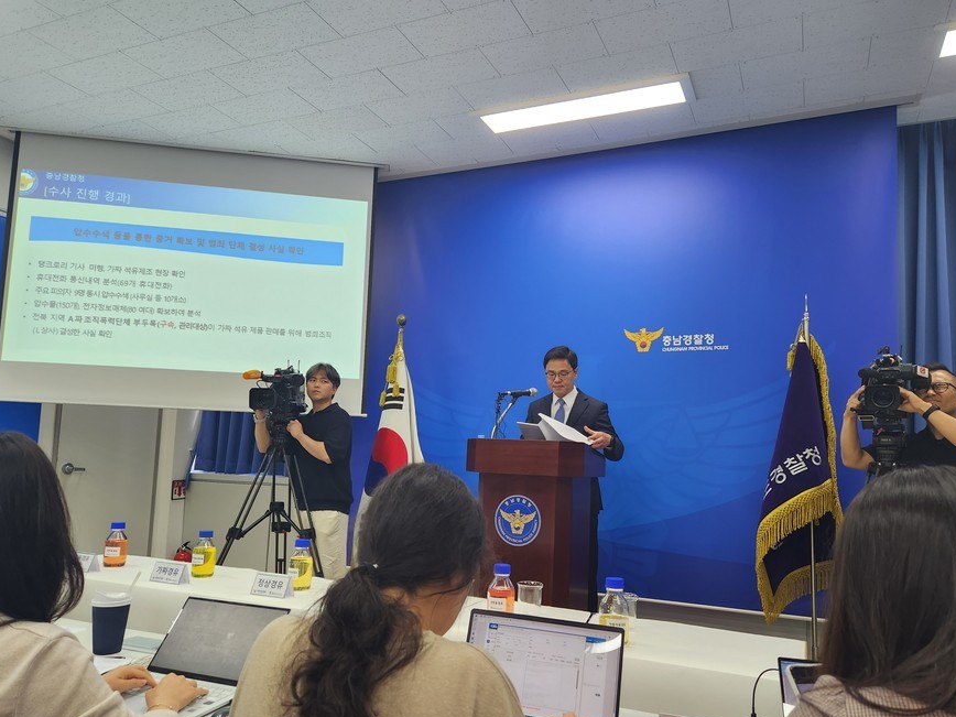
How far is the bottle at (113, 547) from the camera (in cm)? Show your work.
Endpoints: (117, 521), (114, 567)
Actual span ≈ 19.5 cm
Span in pixels = √((117 − 114)² + (567 − 521)²) = 46 px
Focal length ≈ 700 px
Distance from the camera = focal length × actual span / span in pixels = 700 × 19.5 / 46 = 296.7 cm
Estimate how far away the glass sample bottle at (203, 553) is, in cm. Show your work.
Endpoints: (205, 529), (203, 577)
Actual span ≈ 19.4 cm
Span in pixels = √((205 − 203)² + (577 − 529)²) = 48 px
Distance from the camera = focal length × actual span / span in pixels = 700 × 19.4 / 48 = 282.9 cm
